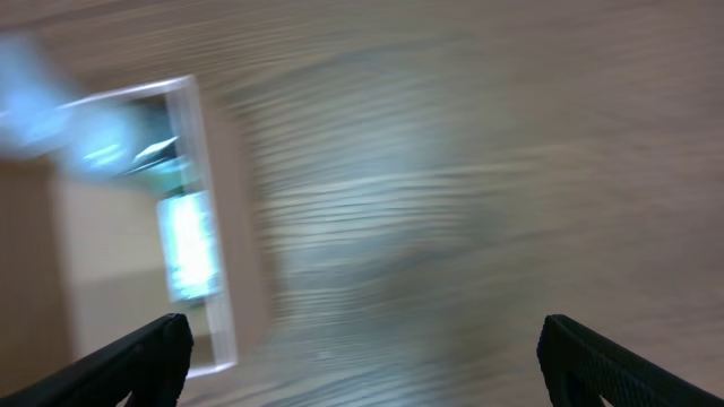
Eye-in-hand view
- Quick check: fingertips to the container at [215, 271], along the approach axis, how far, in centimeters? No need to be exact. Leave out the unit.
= 12
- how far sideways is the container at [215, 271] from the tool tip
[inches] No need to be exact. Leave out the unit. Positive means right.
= -4
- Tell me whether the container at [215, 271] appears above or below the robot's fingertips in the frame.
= above
